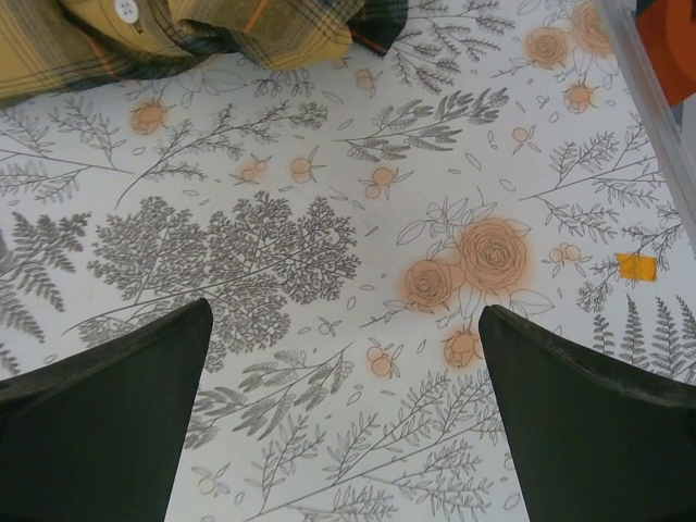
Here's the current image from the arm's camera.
**Question:** Which is the closer of the two, point column 140, row 408 or point column 405, row 260?
**Answer:** point column 140, row 408

**Question:** 330 mm — is point column 132, row 320 closer than that to the camera? Answer yes or no.
**Answer:** yes

**Question:** whats closer to the camera point column 336, row 328 or point column 519, row 19
**Answer:** point column 336, row 328

